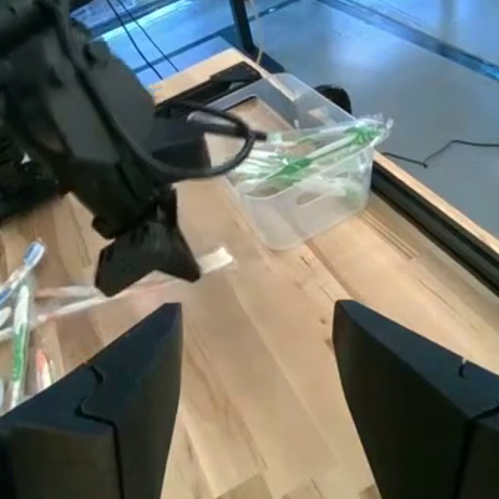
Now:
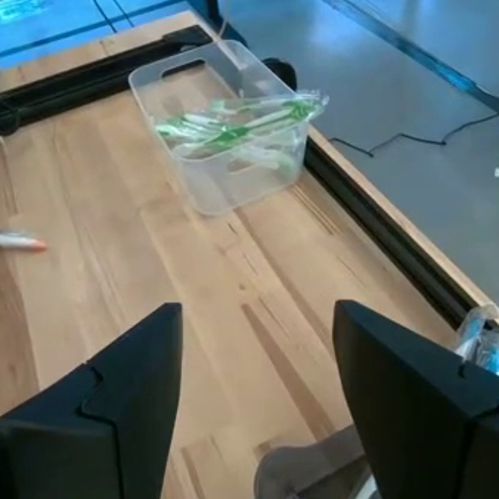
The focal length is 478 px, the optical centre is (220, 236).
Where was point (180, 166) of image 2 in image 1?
[247, 203]
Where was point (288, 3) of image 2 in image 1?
[321, 24]
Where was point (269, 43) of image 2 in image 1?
[308, 67]
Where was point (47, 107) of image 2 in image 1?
hidden
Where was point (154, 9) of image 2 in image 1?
[191, 48]
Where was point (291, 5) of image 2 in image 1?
[324, 25]
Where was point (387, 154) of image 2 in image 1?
[443, 163]
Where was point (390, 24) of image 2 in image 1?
[428, 31]
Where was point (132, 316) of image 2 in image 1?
[215, 359]
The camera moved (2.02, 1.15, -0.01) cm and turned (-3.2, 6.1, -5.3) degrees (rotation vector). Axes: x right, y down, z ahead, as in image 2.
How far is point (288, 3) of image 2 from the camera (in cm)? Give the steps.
Match in image 1: (321, 24)
Lens distortion: small
Corrected for the turn = (321, 24) rotated by (3.2, -6.1, 5.3) degrees = (291, 4)
Disparity in x = 291 - 288 = 3 px, too small to triangulate
Estimated depth ≈ 271.8 cm
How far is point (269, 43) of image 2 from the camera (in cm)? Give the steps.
Match in image 1: (308, 67)
Lens distortion: small
Corrected for the turn = (308, 67) rotated by (3.2, -6.1, 5.3) degrees = (274, 46)
Disparity in x = 274 - 269 = 5 px, too small to triangulate
Estimated depth ≈ 244.5 cm
